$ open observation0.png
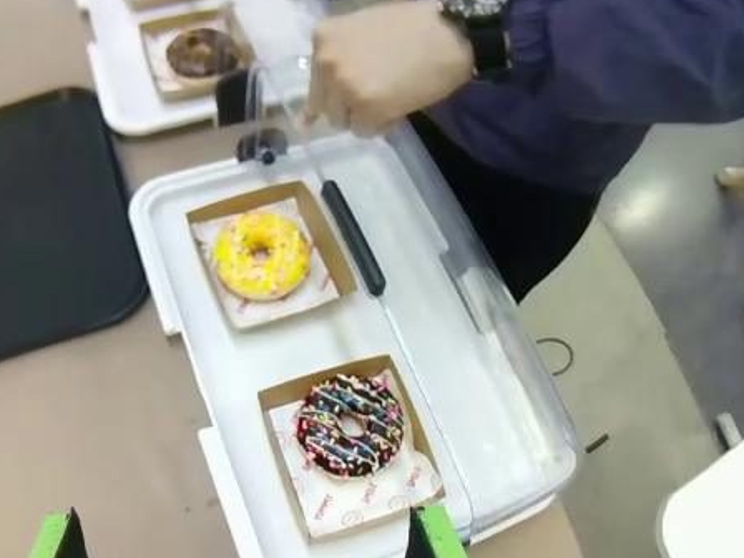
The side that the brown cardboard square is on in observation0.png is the left.
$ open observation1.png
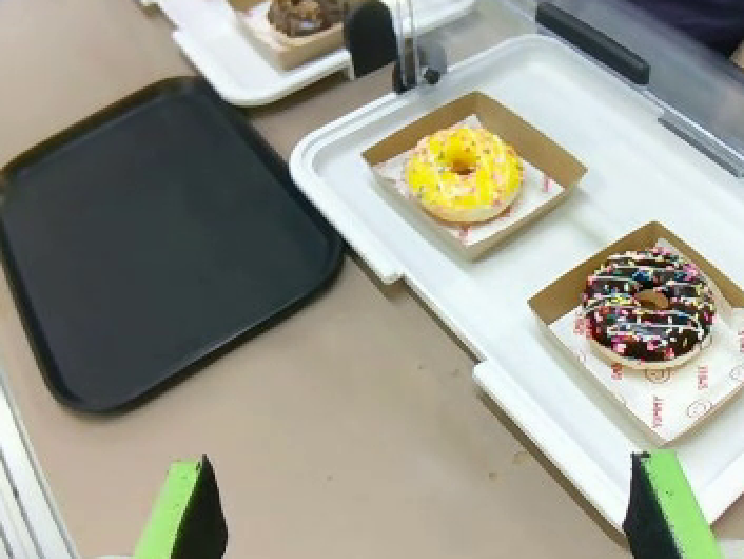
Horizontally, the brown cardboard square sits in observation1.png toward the right.
